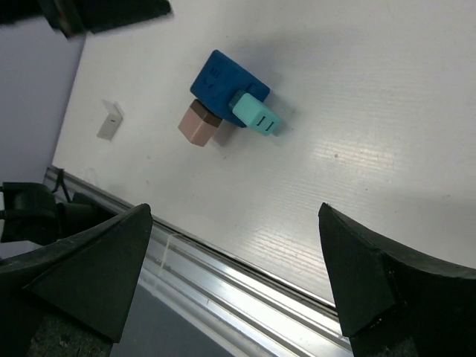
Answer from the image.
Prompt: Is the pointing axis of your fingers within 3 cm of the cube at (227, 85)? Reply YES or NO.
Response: NO

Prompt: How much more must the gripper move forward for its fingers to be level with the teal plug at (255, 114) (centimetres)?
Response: 16.1

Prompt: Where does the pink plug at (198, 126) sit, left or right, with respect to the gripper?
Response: left

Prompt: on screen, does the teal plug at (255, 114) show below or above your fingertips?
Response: above

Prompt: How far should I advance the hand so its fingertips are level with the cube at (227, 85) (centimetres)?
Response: 19.9

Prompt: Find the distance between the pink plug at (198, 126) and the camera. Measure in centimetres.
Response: 34.8

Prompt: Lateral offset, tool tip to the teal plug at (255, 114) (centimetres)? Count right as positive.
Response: 1.6

